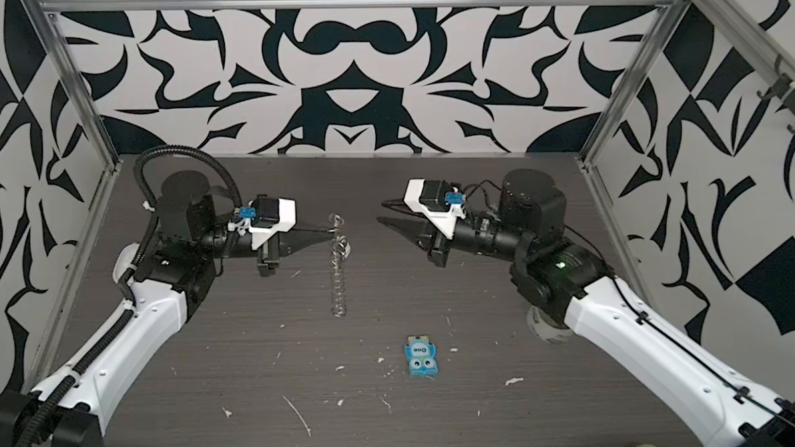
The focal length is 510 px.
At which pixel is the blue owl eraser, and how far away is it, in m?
(422, 355), 0.899 m
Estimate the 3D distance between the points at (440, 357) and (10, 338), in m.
0.771
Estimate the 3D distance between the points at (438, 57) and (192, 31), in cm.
51.2
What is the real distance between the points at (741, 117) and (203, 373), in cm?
100.3
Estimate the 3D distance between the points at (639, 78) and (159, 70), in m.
1.022
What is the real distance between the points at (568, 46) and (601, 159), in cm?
33.3
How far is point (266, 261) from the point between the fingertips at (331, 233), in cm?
10.3
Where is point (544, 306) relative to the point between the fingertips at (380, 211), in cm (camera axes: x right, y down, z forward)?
17.0, 10.5, -13.3
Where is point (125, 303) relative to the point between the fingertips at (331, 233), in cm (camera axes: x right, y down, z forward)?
-22.4, 6.9, -14.2
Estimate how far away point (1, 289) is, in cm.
87.2
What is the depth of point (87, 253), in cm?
109.2
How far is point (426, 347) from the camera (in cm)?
91.0
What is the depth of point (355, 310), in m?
0.972
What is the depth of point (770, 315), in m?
0.769
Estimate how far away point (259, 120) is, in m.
1.183
